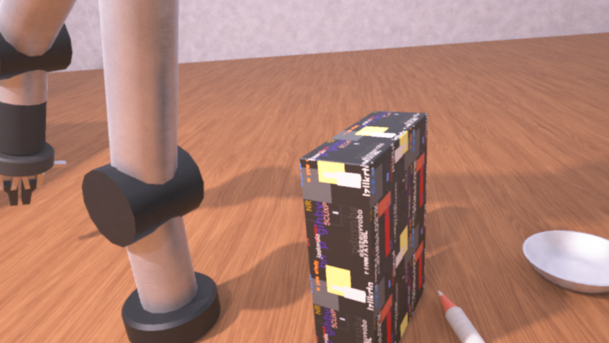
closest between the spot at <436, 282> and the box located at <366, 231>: The box located at <366, 231>.
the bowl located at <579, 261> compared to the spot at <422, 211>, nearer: The spot at <422, 211>.
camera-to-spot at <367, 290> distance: 35.0 cm.
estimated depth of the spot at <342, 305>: 36.9 cm.
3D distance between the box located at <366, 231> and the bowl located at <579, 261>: 36.0 cm.
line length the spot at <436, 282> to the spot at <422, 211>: 11.7 cm.
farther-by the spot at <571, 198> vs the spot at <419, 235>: 23.6 cm.
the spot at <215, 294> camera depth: 48.5 cm.
